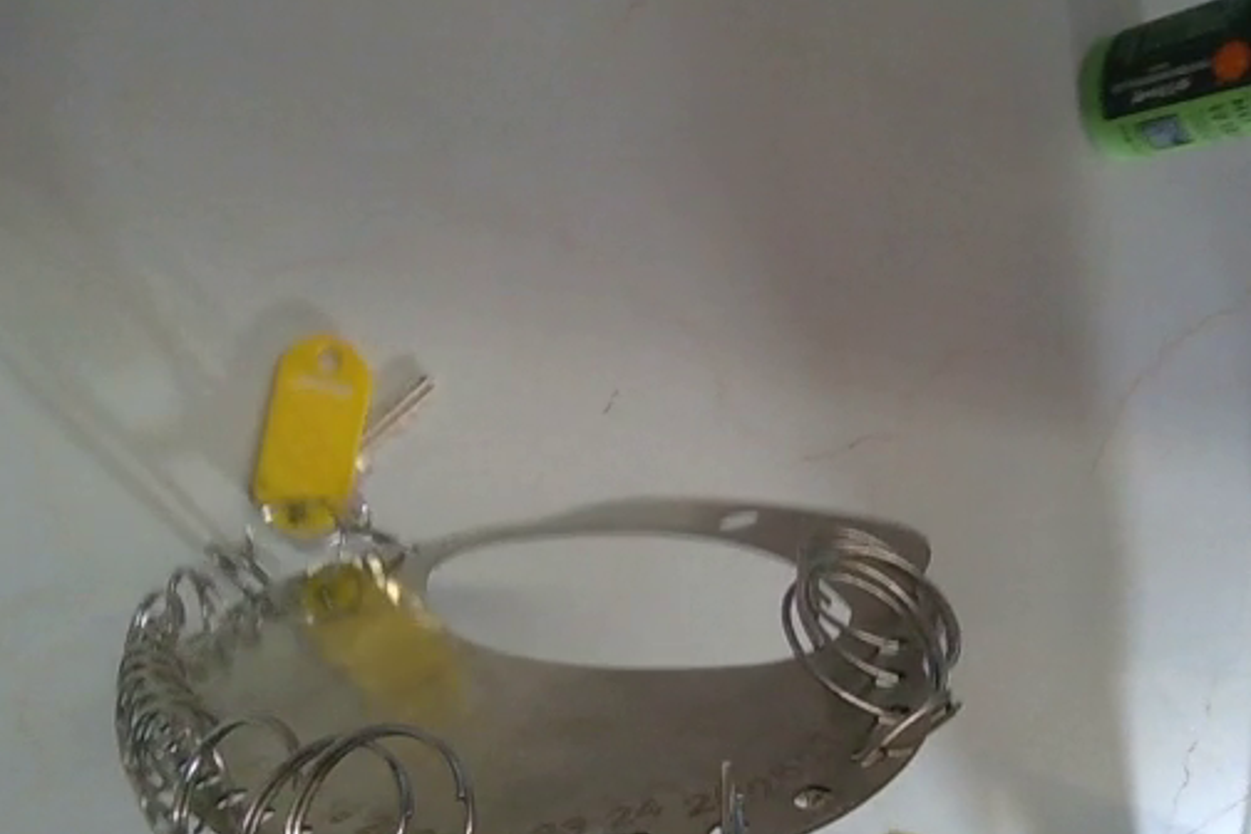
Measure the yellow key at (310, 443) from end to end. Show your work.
Physical size ~ 5.0 cm
Edges: (295, 535), (328, 335)
Size in the image = sqrt((328 - 295)**2 + (535 - 335)**2) = 203 px
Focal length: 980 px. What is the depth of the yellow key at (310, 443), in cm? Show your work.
Depth = focal length * physical size / size in the image = 980 * 5.0 / 203 = 24.1 cm
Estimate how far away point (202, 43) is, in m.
0.22
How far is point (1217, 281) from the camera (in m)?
0.47
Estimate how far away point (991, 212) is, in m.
0.37
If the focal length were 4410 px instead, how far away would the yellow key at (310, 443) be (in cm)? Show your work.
Depth = focal length * physical size / size in the image = 4410 * 5.0 / 203 = 108.6 cm
